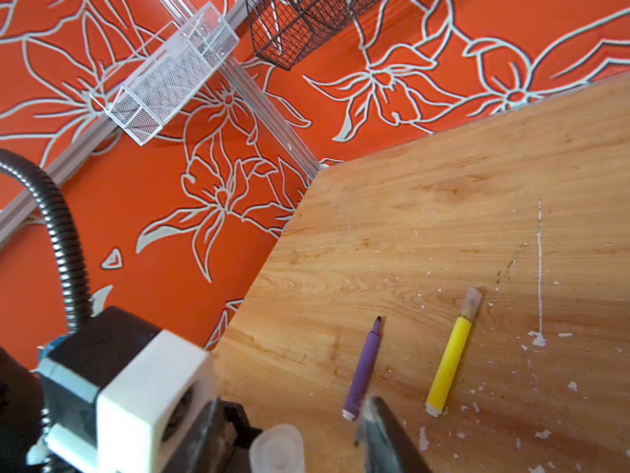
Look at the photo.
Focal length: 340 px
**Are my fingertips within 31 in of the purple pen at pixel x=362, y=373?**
yep

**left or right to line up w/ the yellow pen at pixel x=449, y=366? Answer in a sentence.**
Compared with the jaws, the yellow pen at pixel x=449, y=366 is off to the right.

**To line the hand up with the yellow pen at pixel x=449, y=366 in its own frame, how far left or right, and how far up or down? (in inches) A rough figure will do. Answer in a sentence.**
The sideways and vertical offset from the gripper's axis to the yellow pen at pixel x=449, y=366 is 6 in to the right and 8 in down.

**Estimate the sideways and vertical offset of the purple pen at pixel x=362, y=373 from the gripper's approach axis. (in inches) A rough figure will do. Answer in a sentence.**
The alignment correction needed for the purple pen at pixel x=362, y=373 in gripper coordinates is 3 in to the right and 10 in down.

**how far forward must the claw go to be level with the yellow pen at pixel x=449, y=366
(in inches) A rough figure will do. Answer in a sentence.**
In the gripper's forward direction, the gap from the tips to the yellow pen at pixel x=449, y=366 measures 7 in.

